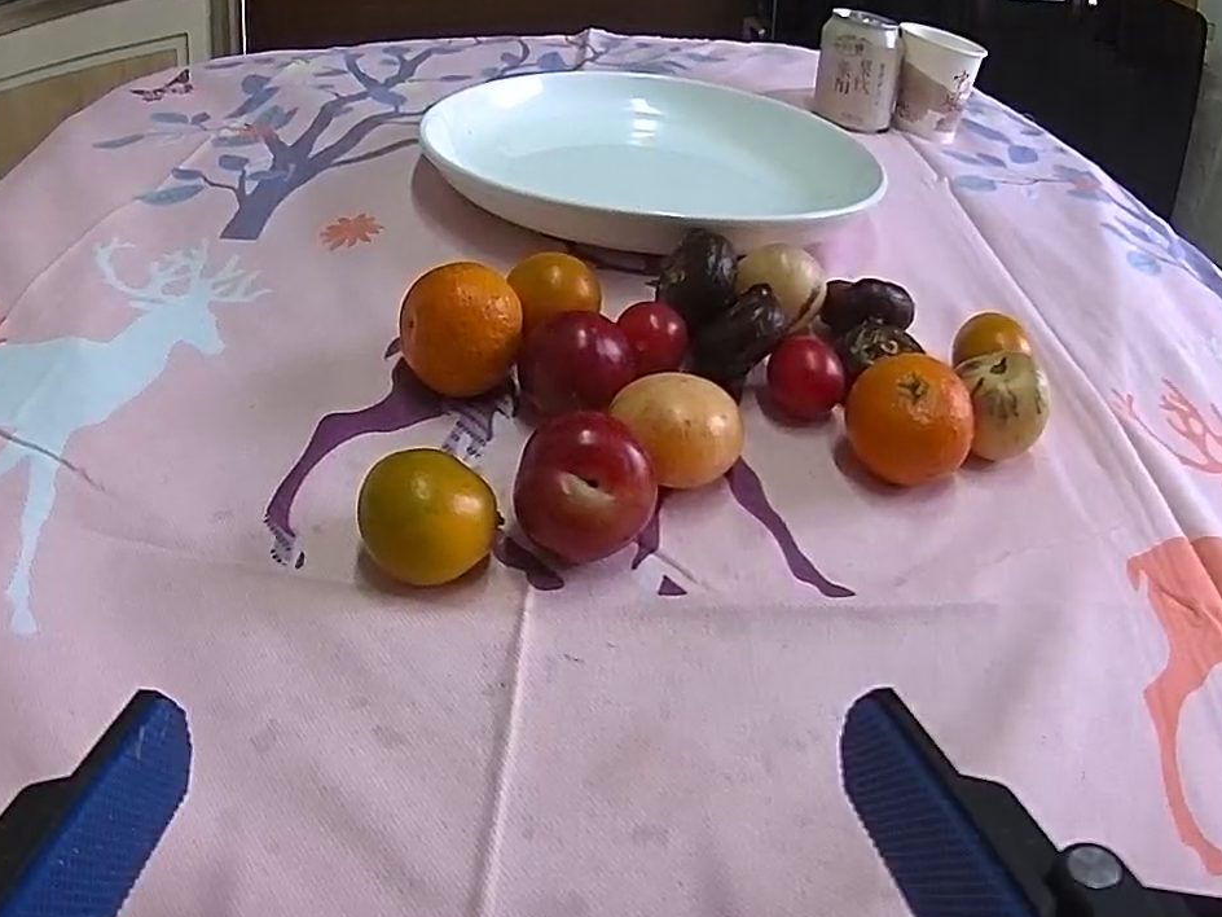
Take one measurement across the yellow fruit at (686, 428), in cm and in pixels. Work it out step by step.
Real size ≈ 3.9 cm
Edge pixels: (651, 375), (720, 478)
Apparent size = sqrt((720 - 651)^2 + (478 - 375)^2) = 124 px
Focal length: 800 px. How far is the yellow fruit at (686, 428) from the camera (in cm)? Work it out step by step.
Distance = focal length * real size / apparent size = 800 * 3.9 / 124 = 25.2 cm
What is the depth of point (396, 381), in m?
0.292
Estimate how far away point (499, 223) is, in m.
0.384
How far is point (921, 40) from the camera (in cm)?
47.9
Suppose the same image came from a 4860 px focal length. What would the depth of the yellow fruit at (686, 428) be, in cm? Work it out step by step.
Distance = focal length * real size / apparent size = 4860 * 3.9 / 124 = 152.9 cm
